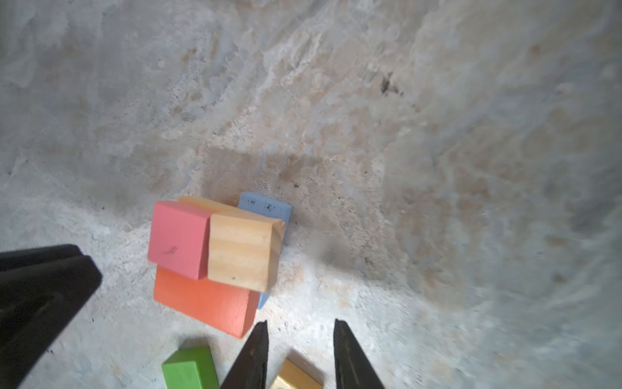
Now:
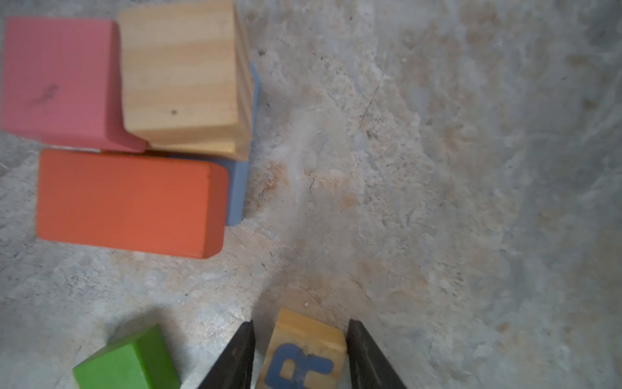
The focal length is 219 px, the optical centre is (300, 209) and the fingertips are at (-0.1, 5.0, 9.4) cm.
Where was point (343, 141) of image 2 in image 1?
[346, 260]
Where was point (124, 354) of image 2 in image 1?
[190, 366]
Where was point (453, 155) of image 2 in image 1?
[430, 291]
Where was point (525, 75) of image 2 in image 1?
[504, 243]
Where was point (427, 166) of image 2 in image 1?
[408, 293]
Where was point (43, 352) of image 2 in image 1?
[143, 342]
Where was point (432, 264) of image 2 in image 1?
[400, 363]
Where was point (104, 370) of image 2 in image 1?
[178, 371]
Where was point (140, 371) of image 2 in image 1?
[198, 378]
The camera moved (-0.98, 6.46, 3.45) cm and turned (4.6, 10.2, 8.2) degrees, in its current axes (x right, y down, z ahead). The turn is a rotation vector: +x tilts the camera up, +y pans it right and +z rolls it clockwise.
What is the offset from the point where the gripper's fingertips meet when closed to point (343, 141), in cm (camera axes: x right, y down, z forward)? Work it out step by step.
Same point in image 1: (346, 260)
Lens distortion: small
With the camera's turn undone = (346, 260) rotated by (-4.6, -10.2, -8.2) degrees = (315, 273)
Parallax in y = 273 - 141 = 132 px
Pixels from centre = 273 - 209 = 64 px
Depth = (focal length × move down - pixels from centre × move ahead) / parallax = (219 × 6.46 - 64 × 3.45) / 132 = (1414.74 - 220.8) / 132 = 1193.94 / 132 = 9.0 cm
Right of the camera ≈ 1.8 cm
Down from the camera ≈ -2.6 cm
From the fingertips = (right, down, depth) - fingertips = (1.8, -2.6, 9.0) - (-0.1, 5.0, 9.4) = (1.9, -7.6, -0.4) cm
Would closing now pinch that exact spot? no
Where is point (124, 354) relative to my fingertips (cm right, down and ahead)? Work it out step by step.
Same point in image 1: (190, 366)
Lens distortion: small, but non-square pixels can throw off triangulation
Depth by eye ≈ 9.0 cm
Right of the camera ≈ -7.3 cm
Down from the camera ≈ 5.6 cm
From the fingertips = (right, down, depth) - fingertips = (-7.3, 5.6, 9.0) - (-0.1, 5.0, 9.4) = (-7.2, 0.6, -0.4) cm
Would closing now pinch that exact spot? no
